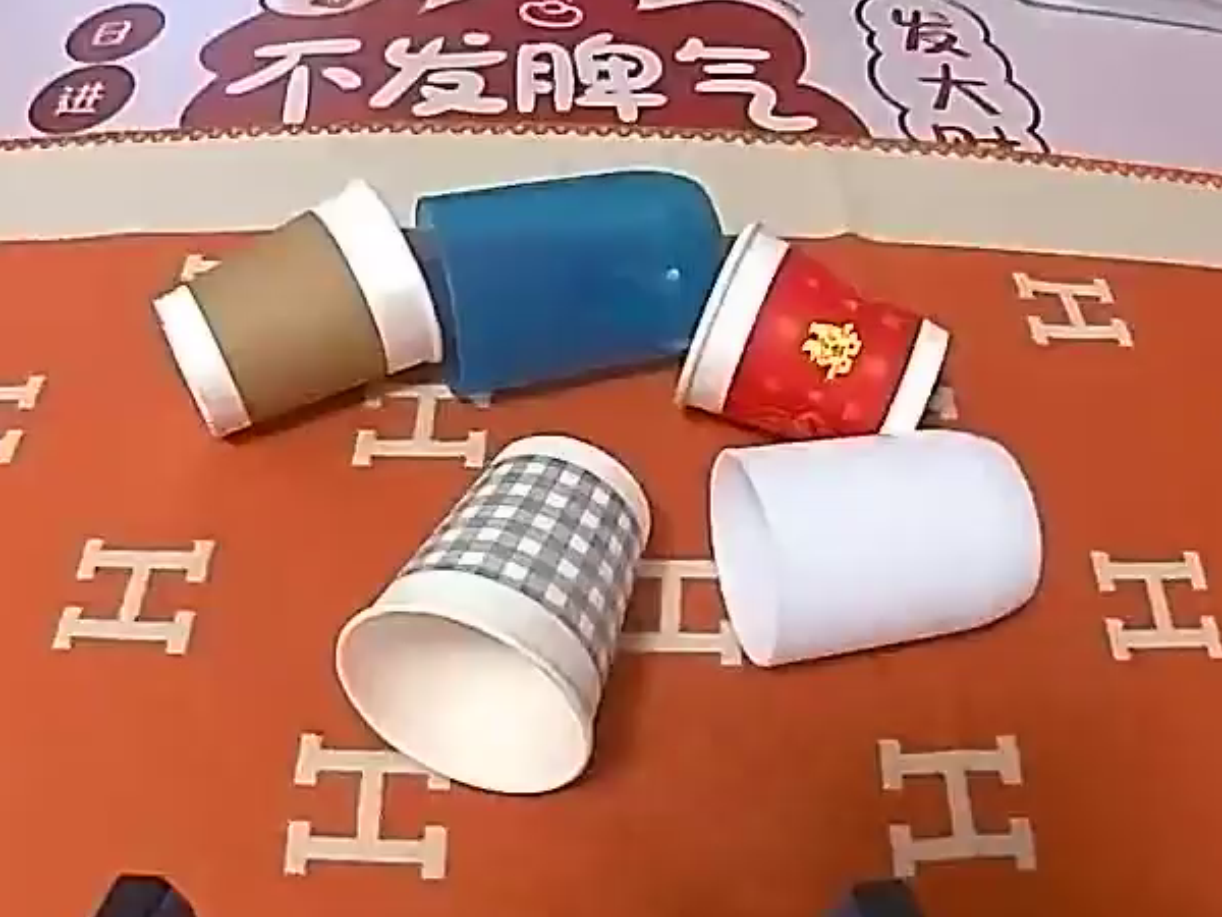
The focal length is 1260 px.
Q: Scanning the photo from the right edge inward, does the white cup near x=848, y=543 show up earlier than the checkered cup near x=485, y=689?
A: yes
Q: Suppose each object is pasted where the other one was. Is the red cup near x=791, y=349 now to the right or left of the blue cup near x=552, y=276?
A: left
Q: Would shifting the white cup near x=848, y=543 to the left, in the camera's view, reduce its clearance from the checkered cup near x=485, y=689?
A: yes
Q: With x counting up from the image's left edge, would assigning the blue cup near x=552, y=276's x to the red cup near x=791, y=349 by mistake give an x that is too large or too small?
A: too small
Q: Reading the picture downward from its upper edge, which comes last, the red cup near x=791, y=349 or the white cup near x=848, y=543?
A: the white cup
